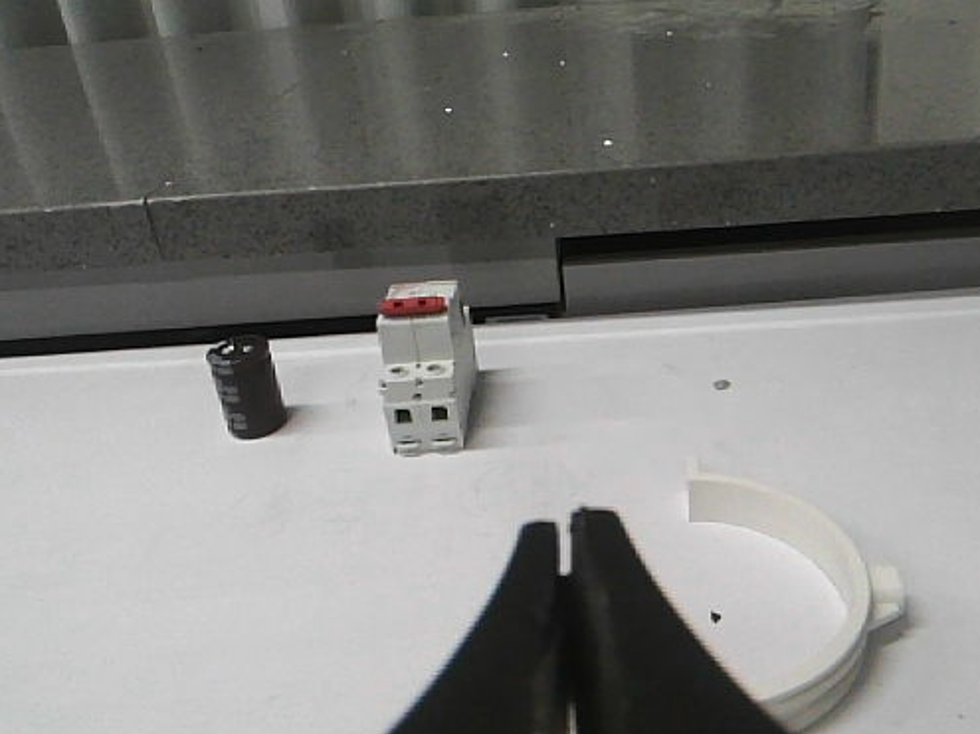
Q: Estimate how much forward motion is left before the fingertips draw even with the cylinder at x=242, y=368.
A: about 34.9 centimeters
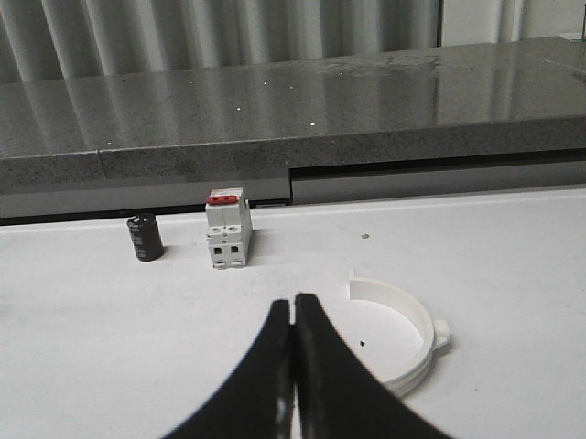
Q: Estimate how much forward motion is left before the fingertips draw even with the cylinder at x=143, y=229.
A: about 34.9 centimeters
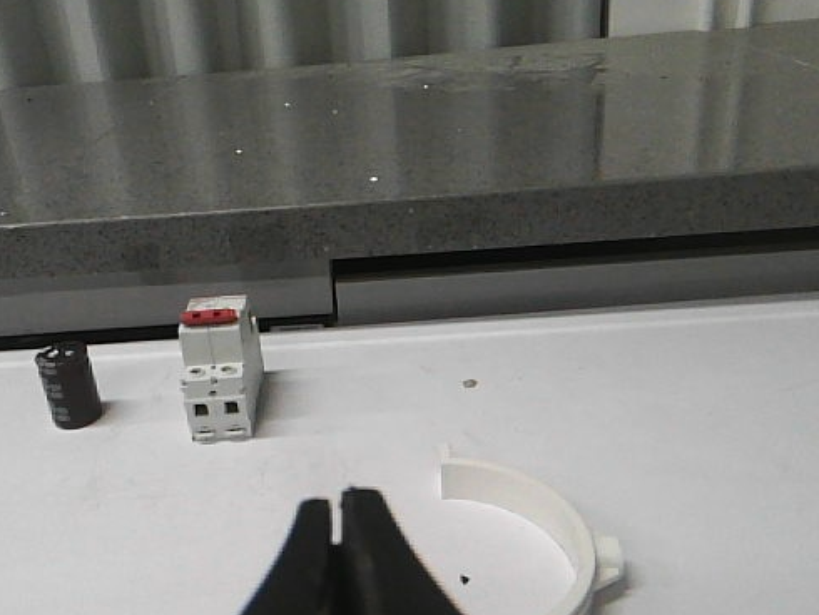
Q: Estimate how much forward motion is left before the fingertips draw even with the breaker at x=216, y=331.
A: about 33.5 centimeters
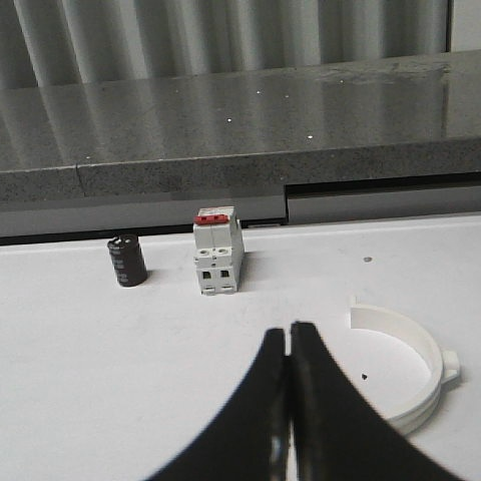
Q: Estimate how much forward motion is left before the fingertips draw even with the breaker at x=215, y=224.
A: about 33.6 centimeters
